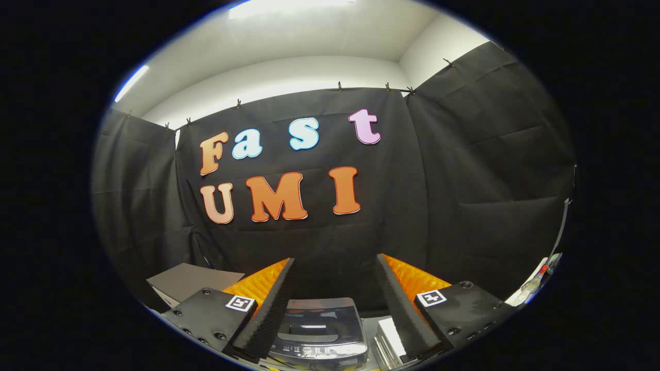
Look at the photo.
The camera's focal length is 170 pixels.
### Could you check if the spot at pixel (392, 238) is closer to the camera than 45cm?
No

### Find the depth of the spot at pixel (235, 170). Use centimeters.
98.9

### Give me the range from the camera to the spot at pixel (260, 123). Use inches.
40.4

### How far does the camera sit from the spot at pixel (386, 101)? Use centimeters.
110.8

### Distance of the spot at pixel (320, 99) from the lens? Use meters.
1.067

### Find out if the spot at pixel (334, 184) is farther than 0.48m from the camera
Yes

